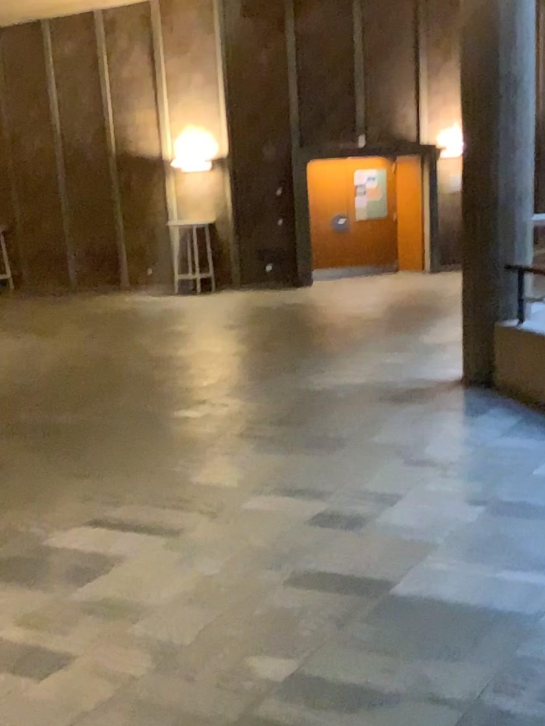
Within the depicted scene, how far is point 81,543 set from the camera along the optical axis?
475cm

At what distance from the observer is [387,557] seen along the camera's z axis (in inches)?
172

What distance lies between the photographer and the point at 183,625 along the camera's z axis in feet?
12.4

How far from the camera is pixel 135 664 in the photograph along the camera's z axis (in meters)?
3.48

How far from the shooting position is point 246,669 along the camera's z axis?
3.39 metres
